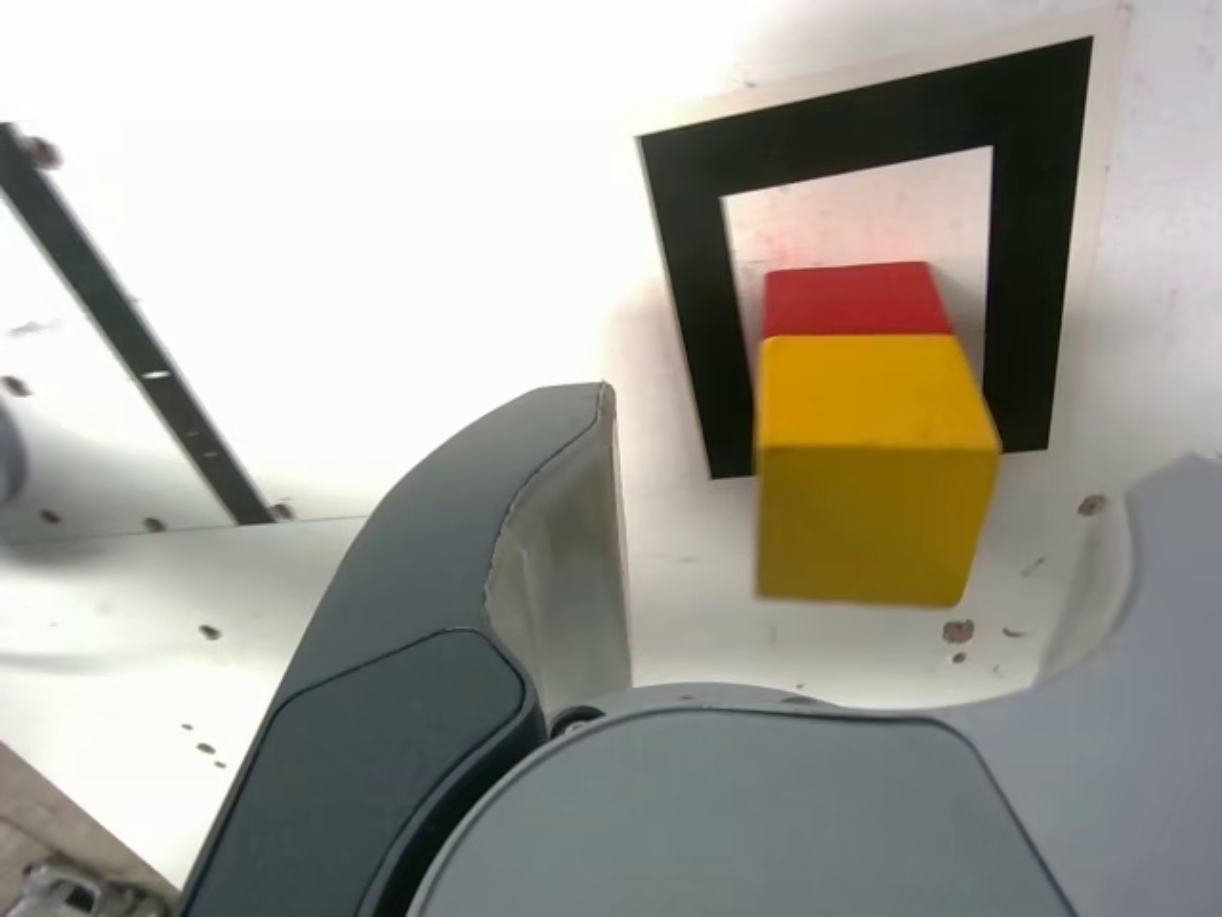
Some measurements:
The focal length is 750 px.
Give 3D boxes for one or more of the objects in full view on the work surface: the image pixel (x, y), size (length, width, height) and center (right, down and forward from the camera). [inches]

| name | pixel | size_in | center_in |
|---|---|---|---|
| red block | [877, 298] | [1.5, 0.1, 1.4] | [2.2, -1.5, 7.0] |

